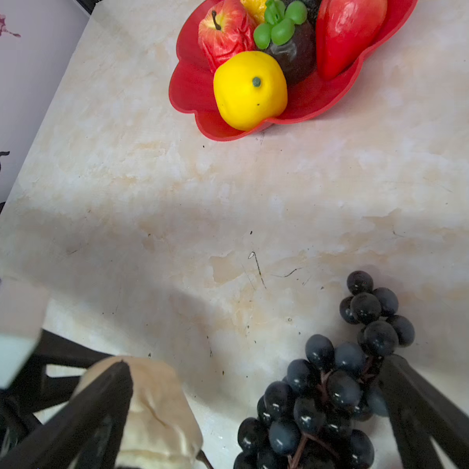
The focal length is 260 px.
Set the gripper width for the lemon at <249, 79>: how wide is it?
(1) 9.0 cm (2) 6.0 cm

2

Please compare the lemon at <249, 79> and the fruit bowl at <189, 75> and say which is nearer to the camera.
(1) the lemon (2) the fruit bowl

1

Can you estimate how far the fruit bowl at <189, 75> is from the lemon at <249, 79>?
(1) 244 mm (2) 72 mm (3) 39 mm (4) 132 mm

4

